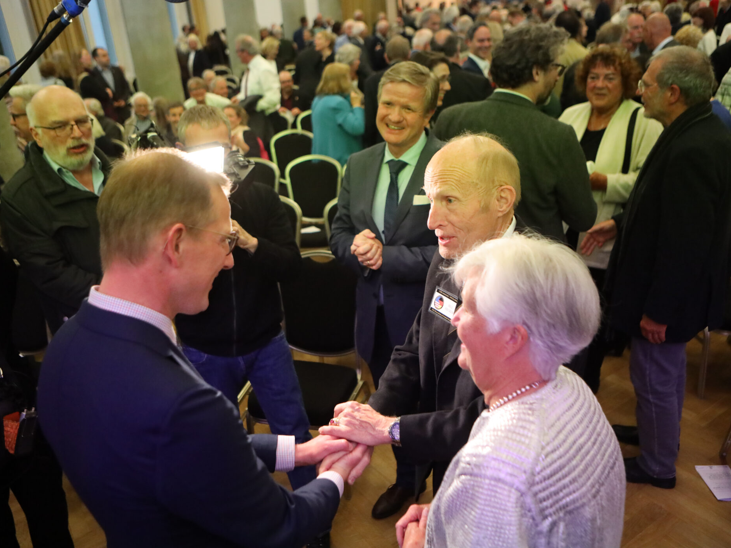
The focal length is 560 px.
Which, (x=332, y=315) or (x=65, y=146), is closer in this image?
(x=65, y=146)

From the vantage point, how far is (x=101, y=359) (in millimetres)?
924

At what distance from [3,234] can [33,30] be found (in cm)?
1062

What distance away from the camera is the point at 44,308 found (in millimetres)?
2298

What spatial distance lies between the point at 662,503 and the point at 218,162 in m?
2.23

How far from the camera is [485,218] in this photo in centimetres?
153

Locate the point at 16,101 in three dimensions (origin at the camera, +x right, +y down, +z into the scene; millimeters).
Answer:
(-2277, -1123, 3610)

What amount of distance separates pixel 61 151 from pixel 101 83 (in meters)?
6.71

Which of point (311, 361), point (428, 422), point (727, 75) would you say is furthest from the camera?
point (727, 75)

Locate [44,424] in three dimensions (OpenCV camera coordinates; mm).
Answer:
(-589, 277, 1016)

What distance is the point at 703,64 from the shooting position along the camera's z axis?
2104 millimetres

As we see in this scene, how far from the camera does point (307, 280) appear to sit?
277 cm

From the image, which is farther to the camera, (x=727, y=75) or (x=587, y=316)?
(x=727, y=75)

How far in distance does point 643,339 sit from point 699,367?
46.8 inches

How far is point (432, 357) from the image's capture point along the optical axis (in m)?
1.58

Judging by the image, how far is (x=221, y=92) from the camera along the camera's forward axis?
6.31 m

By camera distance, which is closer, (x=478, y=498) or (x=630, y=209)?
(x=478, y=498)

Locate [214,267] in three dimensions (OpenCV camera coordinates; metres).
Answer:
(-0.29, -0.01, 1.08)

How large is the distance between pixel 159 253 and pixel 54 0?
12.5m

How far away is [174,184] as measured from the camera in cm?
99

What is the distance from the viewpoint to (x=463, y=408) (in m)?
1.39

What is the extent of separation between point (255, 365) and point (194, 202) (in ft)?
3.89

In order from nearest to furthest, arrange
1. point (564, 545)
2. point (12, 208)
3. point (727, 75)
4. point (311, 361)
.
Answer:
1. point (564, 545)
2. point (12, 208)
3. point (311, 361)
4. point (727, 75)
